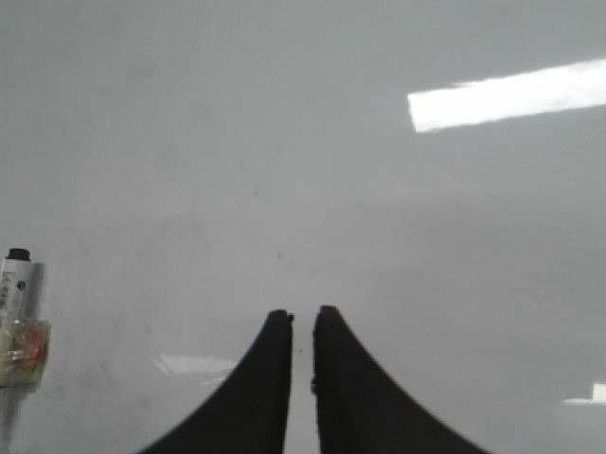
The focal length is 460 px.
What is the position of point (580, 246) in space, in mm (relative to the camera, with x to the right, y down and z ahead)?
(125, 13, 213)

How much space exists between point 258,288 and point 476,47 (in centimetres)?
17.8

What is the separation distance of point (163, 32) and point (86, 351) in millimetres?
231

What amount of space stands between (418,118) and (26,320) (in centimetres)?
29.5

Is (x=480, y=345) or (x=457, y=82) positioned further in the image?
(x=457, y=82)

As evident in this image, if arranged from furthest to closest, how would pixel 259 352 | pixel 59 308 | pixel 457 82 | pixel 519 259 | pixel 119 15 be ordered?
pixel 119 15 > pixel 59 308 > pixel 457 82 > pixel 519 259 > pixel 259 352

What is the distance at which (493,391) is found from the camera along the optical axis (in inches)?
8.60

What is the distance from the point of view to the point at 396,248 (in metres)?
0.245

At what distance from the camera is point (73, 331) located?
1.059ft

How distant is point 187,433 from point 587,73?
0.240 metres

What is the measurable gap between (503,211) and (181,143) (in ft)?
0.676

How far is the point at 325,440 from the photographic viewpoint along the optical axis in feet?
0.332

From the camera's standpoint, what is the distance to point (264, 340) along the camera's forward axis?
0.341ft

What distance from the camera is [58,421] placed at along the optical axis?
0.315 metres

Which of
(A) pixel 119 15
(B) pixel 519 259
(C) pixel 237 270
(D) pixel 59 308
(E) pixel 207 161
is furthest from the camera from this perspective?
(A) pixel 119 15

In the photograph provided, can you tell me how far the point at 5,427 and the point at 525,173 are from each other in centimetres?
37.9

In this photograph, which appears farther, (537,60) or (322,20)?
(322,20)

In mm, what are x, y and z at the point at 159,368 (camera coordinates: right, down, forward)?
(-92, 95, 292)

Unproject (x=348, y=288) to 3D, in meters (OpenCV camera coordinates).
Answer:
(0.023, 0.039, 0.252)

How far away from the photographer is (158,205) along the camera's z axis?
31.3 centimetres

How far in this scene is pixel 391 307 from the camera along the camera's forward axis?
24.1 cm

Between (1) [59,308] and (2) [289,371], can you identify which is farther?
(1) [59,308]

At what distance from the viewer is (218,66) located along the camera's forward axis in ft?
1.028
